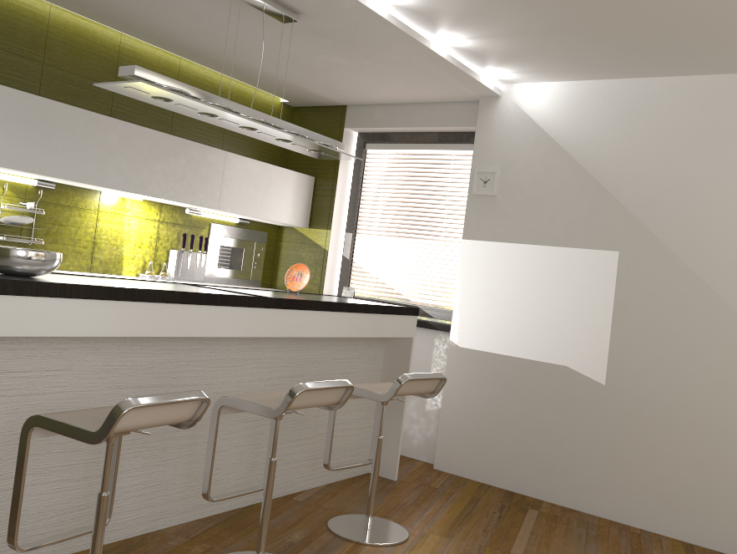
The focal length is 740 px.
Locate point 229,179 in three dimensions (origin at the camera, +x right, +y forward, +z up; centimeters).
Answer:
(-101, 536, 71)

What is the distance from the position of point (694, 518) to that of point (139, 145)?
159 inches

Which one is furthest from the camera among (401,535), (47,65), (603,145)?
(603,145)

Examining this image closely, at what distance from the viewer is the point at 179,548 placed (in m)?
3.27

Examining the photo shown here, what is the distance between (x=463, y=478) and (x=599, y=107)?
2.64 metres

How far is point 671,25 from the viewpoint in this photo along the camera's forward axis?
12.4ft

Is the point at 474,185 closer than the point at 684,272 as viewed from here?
No

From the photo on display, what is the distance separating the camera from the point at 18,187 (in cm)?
437

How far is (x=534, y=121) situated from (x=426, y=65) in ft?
2.94

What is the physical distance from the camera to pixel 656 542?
14.1ft

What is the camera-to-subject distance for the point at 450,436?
525cm

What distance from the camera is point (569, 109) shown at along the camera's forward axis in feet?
16.2

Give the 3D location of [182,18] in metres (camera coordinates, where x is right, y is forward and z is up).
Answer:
(-1.10, 4.32, 1.52)

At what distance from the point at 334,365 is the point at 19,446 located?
92.2 inches

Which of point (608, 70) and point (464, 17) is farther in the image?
point (608, 70)

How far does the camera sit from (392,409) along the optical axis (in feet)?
16.0

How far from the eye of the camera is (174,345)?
3.41 metres

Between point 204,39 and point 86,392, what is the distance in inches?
102

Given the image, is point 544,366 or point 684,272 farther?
point 544,366

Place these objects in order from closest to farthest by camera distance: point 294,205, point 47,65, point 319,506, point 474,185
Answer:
point 319,506
point 47,65
point 474,185
point 294,205

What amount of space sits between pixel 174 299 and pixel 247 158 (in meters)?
2.58

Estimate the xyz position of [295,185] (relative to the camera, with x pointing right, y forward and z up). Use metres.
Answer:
(-0.59, 5.99, 0.74)

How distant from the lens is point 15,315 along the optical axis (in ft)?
8.29
